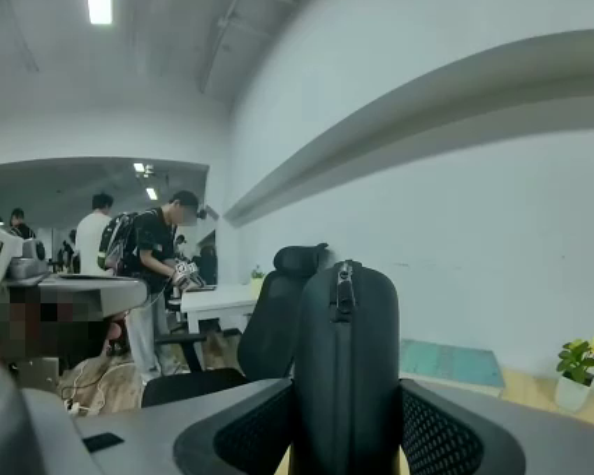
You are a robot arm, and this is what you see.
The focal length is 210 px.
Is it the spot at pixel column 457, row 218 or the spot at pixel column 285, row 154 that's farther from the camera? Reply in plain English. The spot at pixel column 285, row 154.
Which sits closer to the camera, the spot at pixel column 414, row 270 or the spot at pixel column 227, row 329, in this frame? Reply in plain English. The spot at pixel column 414, row 270 is in front.
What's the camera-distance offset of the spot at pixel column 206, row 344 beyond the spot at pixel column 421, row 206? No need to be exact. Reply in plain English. That's about 176 cm.
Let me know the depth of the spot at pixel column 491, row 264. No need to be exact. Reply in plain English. Somewhere near 38 cm.
